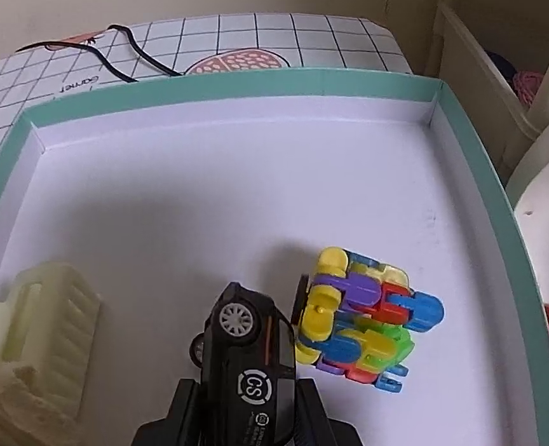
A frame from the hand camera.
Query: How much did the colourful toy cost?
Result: I can't tell its price from the photo.
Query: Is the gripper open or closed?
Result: The gripper looks closed around a black toy car.
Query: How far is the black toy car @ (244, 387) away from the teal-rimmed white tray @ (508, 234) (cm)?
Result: 11.3
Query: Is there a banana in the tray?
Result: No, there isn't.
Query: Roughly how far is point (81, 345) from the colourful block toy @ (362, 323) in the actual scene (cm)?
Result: 9.7
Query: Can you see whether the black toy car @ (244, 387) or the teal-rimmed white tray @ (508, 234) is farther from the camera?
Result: teal-rimmed white tray
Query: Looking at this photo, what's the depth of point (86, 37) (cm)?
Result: 29.0
